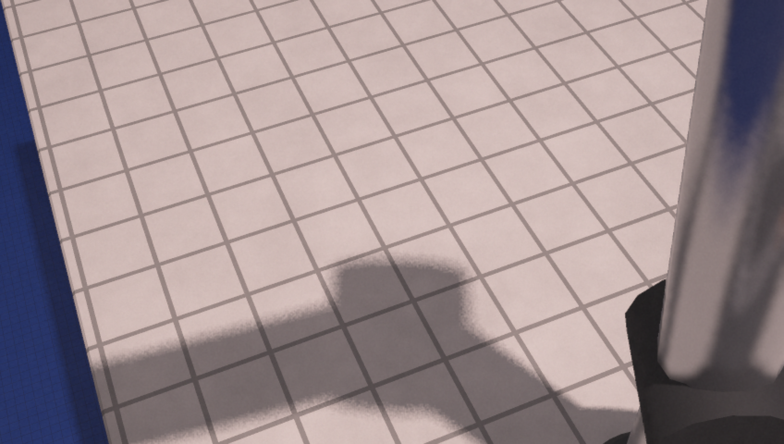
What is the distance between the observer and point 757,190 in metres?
0.293

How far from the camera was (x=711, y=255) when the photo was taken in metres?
0.326

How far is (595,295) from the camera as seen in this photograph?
0.647m

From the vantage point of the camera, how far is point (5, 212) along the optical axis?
1872 mm

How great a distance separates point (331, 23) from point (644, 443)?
0.525 meters

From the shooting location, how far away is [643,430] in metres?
0.447

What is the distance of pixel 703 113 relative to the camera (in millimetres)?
293

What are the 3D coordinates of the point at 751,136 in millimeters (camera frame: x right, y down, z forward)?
(106, -25, 278)

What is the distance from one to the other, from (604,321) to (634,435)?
17.7 cm

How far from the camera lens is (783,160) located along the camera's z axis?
280 millimetres

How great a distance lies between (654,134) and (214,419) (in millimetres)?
405

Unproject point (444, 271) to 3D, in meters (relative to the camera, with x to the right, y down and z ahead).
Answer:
(0.037, 0.035, 0.664)

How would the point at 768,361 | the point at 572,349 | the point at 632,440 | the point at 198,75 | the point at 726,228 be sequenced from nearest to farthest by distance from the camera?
the point at 726,228 → the point at 768,361 → the point at 632,440 → the point at 572,349 → the point at 198,75

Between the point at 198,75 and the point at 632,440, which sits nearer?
the point at 632,440

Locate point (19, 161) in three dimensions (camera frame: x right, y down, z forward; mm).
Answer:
(-776, -126, 1965)

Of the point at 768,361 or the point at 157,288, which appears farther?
the point at 157,288

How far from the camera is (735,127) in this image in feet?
0.921

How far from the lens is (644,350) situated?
0.418 meters

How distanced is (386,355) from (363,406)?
4.0cm

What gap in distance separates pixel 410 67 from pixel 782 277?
52.4 cm

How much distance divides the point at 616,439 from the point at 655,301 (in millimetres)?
145

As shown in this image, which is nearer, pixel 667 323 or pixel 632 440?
pixel 667 323

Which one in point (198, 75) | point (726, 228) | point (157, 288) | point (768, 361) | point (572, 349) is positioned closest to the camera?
point (726, 228)
